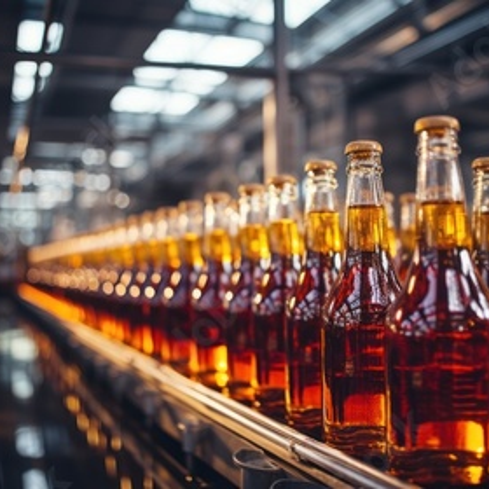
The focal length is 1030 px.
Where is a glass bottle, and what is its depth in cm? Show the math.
Pixel: (360, 315)
Edge pixels: (353, 454), (367, 144)
Size in the image = √((367 - 353)² + (454 - 144)²) = 310 px
True size ≈ 20.3 cm
Distance from the camera = focal length × true size / size in the image = 1030 × 20.3 / 310 = 67.4 cm
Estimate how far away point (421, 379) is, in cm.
58.8
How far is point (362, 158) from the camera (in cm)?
66.2
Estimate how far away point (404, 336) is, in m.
0.597
